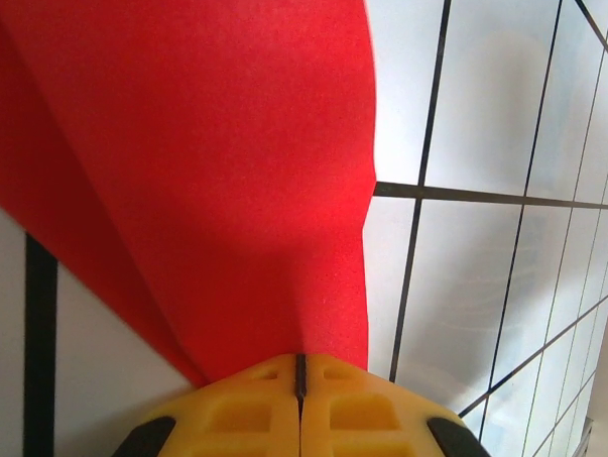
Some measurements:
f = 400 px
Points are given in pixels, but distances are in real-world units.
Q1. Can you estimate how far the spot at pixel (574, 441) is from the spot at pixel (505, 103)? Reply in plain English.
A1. approx 19.2 in

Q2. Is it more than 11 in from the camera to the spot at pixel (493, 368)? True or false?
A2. false

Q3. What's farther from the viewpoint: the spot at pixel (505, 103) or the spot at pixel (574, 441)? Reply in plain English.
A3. The spot at pixel (574, 441) lies farther out.

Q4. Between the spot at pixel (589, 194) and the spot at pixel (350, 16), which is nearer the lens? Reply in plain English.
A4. The spot at pixel (350, 16) is closest.

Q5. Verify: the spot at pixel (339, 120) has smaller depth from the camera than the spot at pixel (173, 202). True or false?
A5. false

